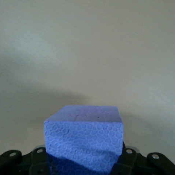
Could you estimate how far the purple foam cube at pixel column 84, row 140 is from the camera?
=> 10.8 cm or so.
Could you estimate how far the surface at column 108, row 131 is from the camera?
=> 10.6 cm or so.
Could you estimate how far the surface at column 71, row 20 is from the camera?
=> 23.2 cm or so.
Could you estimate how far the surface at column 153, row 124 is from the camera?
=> 23.3 cm or so.
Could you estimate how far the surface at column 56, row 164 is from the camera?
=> 11.2 cm or so.
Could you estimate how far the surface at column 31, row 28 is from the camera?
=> 23.5 cm or so.
